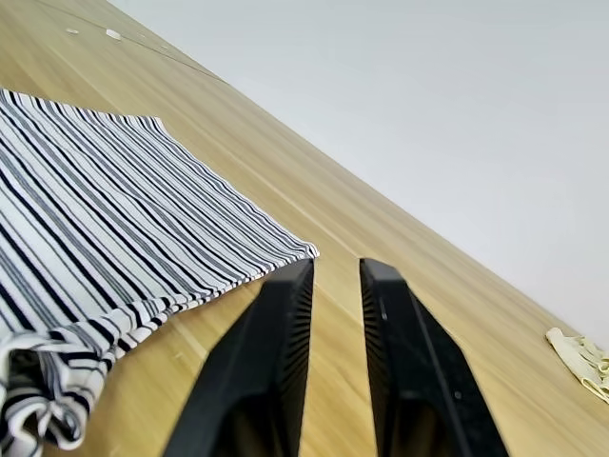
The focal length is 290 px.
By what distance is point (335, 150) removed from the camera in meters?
0.646

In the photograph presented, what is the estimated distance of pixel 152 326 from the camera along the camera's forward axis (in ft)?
0.504

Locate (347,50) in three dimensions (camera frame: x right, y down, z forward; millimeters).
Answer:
(76, -384, 573)

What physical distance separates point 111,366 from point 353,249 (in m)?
0.295

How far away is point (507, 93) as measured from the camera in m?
0.503

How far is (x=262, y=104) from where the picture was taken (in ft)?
2.213

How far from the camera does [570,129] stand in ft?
1.586

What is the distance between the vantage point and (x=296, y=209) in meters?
0.384

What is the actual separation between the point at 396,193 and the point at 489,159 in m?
0.178

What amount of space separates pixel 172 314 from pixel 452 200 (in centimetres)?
57.4

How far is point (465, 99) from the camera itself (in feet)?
1.735

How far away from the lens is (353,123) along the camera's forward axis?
61.2 cm

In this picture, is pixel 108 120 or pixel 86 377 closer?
pixel 86 377

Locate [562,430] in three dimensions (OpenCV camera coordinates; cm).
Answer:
(26.0, 19.1, 29.0)

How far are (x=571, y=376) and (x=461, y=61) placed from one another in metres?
0.540

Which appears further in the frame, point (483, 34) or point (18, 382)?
point (483, 34)

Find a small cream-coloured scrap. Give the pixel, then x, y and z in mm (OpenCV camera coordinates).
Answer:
[580, 353], at (451, 181, 473)
